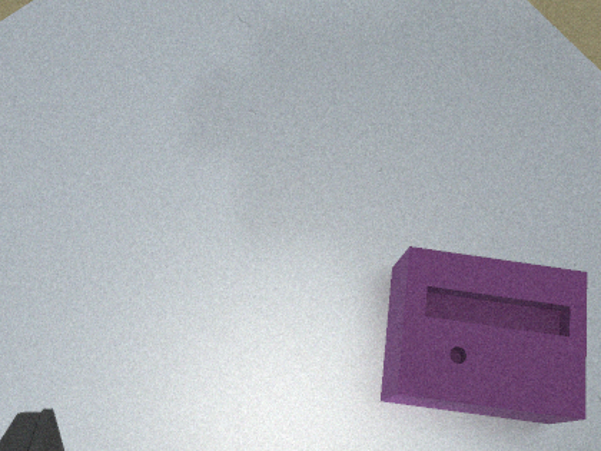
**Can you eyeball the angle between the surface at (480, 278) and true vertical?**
90 deg.

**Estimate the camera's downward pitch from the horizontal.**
71 deg.

